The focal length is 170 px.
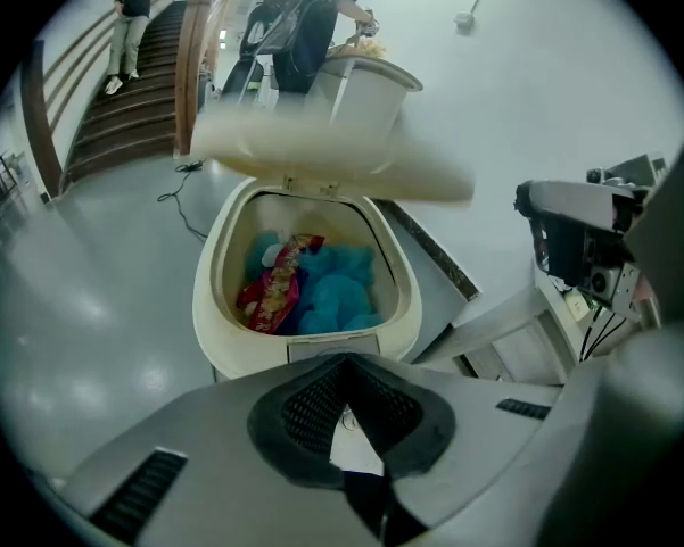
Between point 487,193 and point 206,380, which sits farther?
point 487,193

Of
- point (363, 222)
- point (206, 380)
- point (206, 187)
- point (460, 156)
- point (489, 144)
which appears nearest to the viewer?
point (363, 222)

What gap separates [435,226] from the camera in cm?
95.2

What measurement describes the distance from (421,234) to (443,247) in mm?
166

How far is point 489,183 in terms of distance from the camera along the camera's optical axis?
616 mm

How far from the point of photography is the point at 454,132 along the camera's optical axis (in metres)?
0.652

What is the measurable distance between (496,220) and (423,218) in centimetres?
43.8

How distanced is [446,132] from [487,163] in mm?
295

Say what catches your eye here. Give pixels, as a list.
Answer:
- lid [323,159]

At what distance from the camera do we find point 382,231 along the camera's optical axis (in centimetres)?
24.6

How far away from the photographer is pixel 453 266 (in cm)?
91.3

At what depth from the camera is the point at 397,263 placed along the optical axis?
0.732ft

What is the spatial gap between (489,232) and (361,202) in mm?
851

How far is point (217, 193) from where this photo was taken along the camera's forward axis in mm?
811

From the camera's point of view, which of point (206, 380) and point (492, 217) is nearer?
point (206, 380)

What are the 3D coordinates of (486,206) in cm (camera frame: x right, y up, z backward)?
(72.8, 33.4, -67.0)

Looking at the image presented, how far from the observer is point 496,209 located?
0.632 metres

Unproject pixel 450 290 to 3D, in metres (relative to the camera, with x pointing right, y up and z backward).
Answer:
(0.635, -0.105, -0.907)
